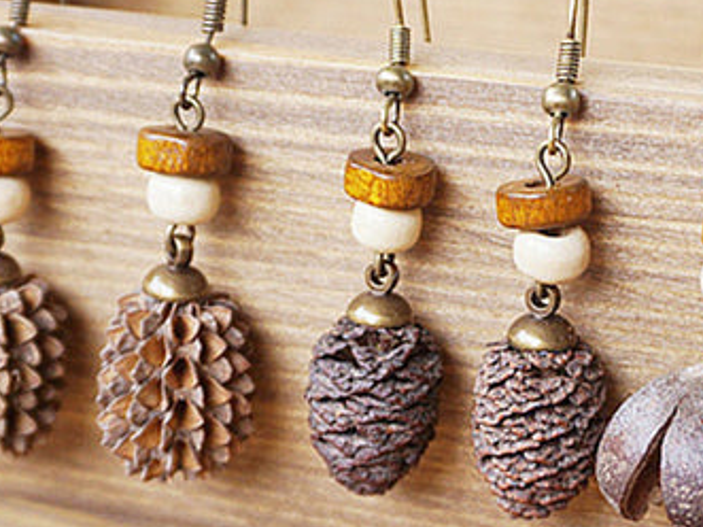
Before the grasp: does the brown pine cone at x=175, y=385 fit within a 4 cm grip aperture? yes
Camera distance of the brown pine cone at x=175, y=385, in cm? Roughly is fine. roughly 27 cm
